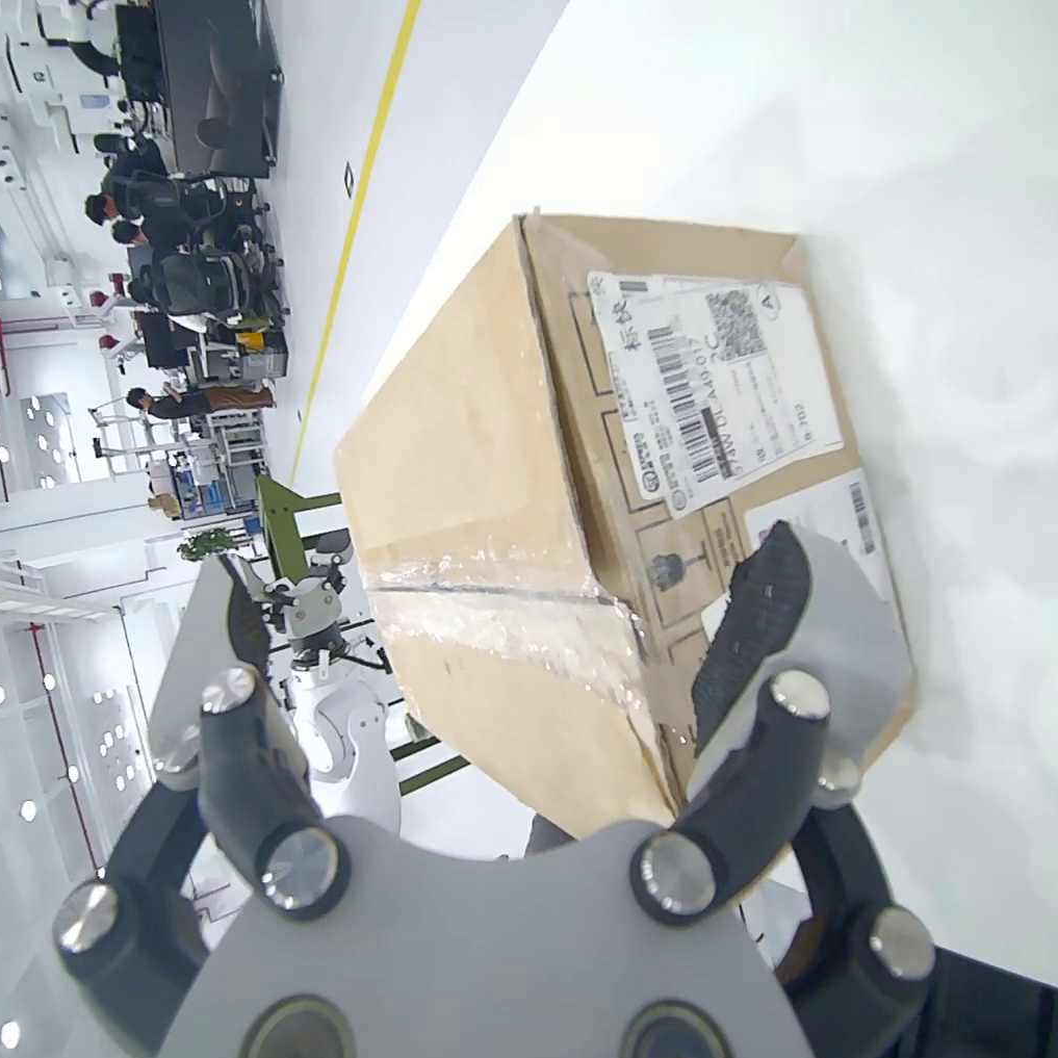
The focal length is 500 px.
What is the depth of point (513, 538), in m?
0.189
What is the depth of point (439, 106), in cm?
152.6
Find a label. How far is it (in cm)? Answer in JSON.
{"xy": [722, 394], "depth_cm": 17.6}
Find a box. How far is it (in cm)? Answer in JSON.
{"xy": [561, 479], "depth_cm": 15.3}
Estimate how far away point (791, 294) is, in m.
0.205
